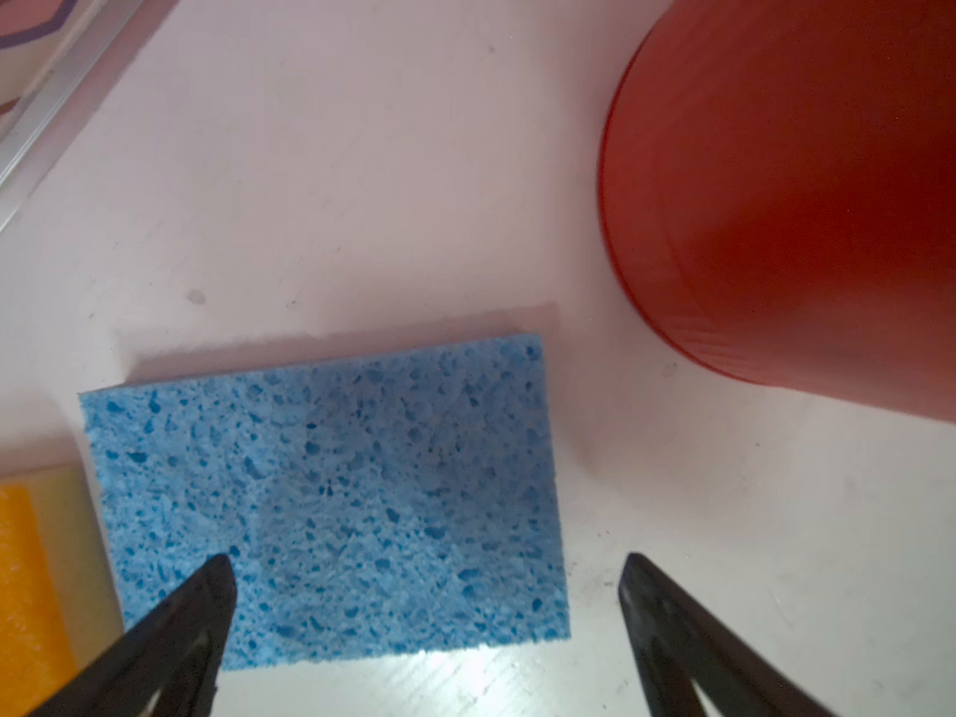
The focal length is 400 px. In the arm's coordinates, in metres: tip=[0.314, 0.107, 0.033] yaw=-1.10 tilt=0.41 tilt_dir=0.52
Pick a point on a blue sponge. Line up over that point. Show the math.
Blue sponge: pixel (364, 476)
Spot straight below the gripper: (423, 558)
Gap right in the image ≈ -0.016 m
Gap up in the image ≈ 0.020 m
Image right, in the arm's axes = (cos(yaw), sin(yaw)) = (cos(-1.10), sin(-1.10)) = (0.454, -0.891)
Image up, in the arm's axes = (-sin(yaw), cos(yaw)) = (0.891, 0.454)
Move = gap right × image right + gap up × image up = -0.016 × (0.454, -0.891) + 0.020 × (0.891, 0.454) = (0.011, 0.023) m
New position = tip + move = (0.314, 0.107) + (0.011, 0.023) = (0.325, 0.130) m
Length of the move = √(0.011² + 0.023²) = 0.025 m
Already lined up (within 0.02 m)? 0.025 ≥ 0.02, so no
